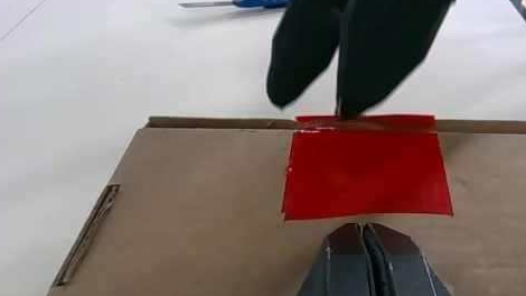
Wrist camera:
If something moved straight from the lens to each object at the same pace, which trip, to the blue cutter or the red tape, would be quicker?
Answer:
the red tape
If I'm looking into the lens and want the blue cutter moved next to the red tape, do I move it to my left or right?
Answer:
left
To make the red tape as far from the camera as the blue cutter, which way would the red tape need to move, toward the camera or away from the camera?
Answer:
away from the camera
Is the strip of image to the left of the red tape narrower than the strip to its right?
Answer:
no
